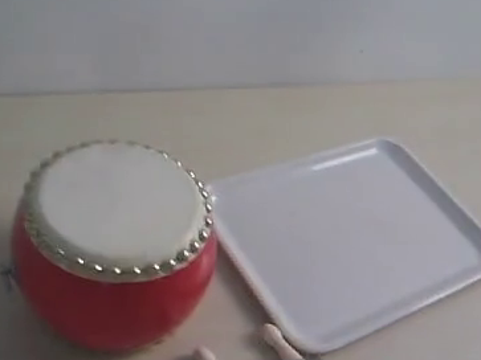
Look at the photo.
- Which way does the white tray at 346,238 travel if it's shoved outward, away from the photo's middle, left or right?
- Right
- Is this statement true or false: the drum is not to the right of the drumstick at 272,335?
- True
- If y counts upward from the bottom of the image, does max(y of the drumstick, y of the drum) equal the y of the drumstick?
- No
- Once the photo is flipped top to bottom, which side of the frame holds the drum, right or left?
- Left
- Which way should the camera turn, right or left, for the white tray at 346,238 to leave the frame before whatever is at the centre of the current view does?
- Left
